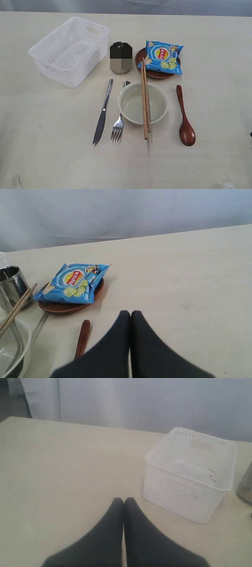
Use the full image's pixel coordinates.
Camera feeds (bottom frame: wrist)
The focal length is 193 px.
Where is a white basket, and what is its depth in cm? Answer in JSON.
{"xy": [190, 473], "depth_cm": 47.6}
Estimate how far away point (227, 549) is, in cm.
31.4
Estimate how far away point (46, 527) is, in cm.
30.9
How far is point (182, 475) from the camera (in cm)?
29.5
